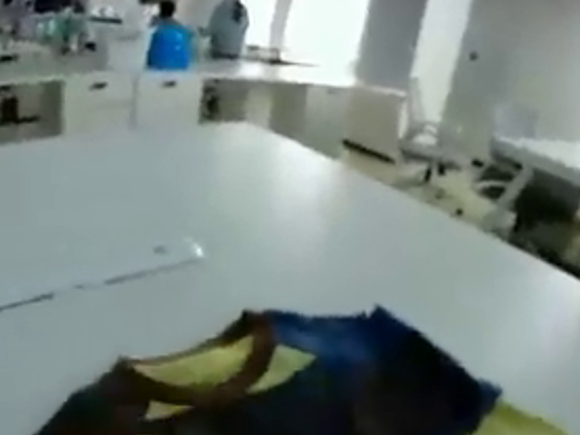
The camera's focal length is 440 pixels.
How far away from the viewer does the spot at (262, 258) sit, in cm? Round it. The depth is 50 centimetres.
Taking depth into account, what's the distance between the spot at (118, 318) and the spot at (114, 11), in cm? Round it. The distance is about 619 centimetres.
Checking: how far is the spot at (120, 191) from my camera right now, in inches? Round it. Maybe 24 inches.
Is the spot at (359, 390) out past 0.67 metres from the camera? No.
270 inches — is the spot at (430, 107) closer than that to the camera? Yes.
